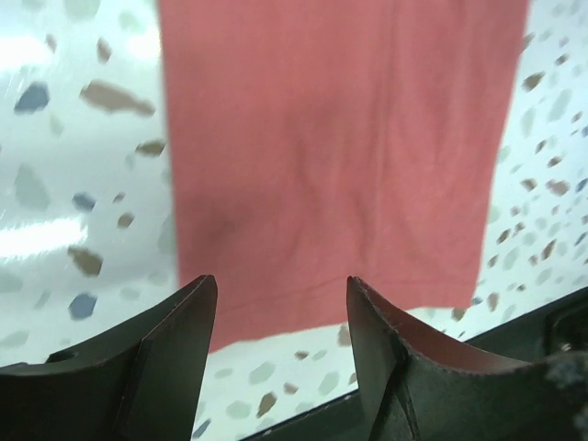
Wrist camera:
Q1. The surface at (279, 182) — depth?
A) 36 cm B) 12 cm C) 21 cm D) 7 cm
A1. C) 21 cm

Q2. Which is nearest the camera out of the surface at (41, 124) and the surface at (399, 277)?
A) the surface at (41, 124) B) the surface at (399, 277)
A2. A) the surface at (41, 124)

Q3. If you measured from the camera, would the surface at (536, 347) or the surface at (133, 45) be closer?
A) the surface at (536, 347) B) the surface at (133, 45)
A3. B) the surface at (133, 45)

Q4. Where along the depth axis is the surface at (156, 146), counting from the camera?
A) 18 cm B) 35 cm
A4. A) 18 cm

Q5. Let me know the depth of the surface at (167, 280).
A) 20 cm B) 91 cm C) 33 cm D) 55 cm
A5. A) 20 cm

